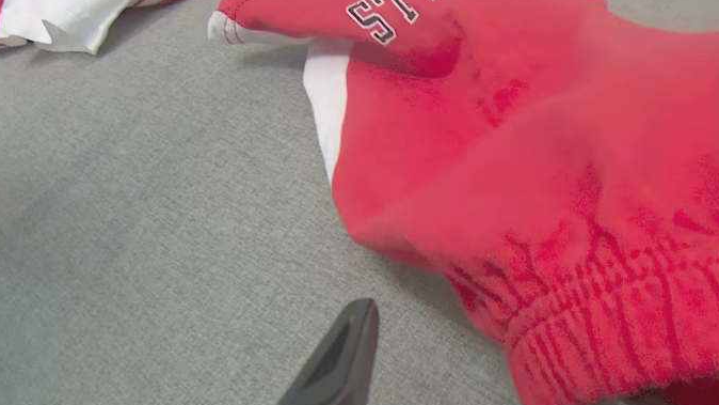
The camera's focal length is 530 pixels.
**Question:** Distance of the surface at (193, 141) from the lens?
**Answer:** ~27.3cm

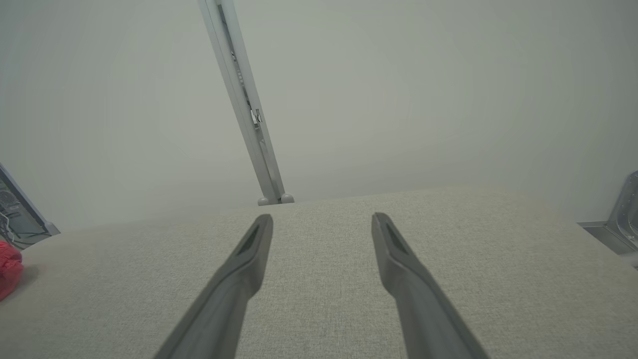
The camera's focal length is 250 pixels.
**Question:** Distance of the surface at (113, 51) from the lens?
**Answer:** ~59.9cm

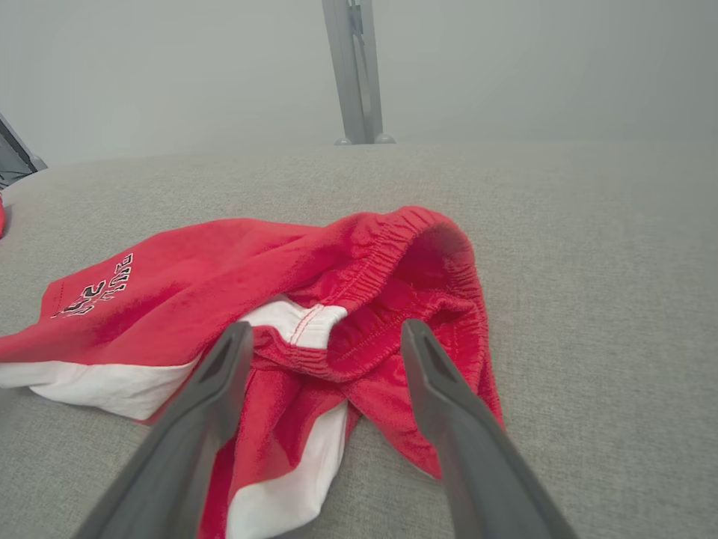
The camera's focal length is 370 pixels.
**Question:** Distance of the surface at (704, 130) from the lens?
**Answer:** ~55.9cm

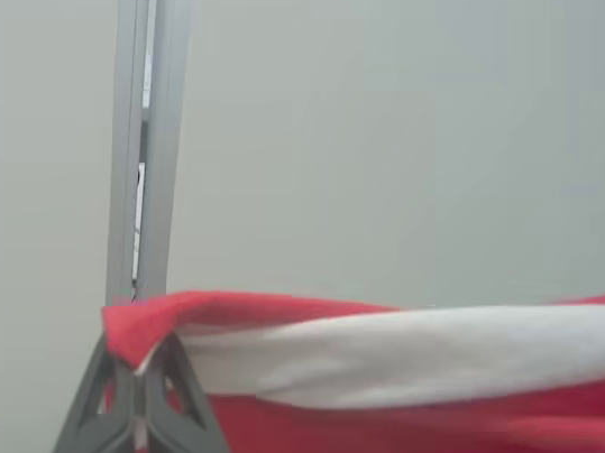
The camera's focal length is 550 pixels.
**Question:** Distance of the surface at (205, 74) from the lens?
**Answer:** ~63.8cm

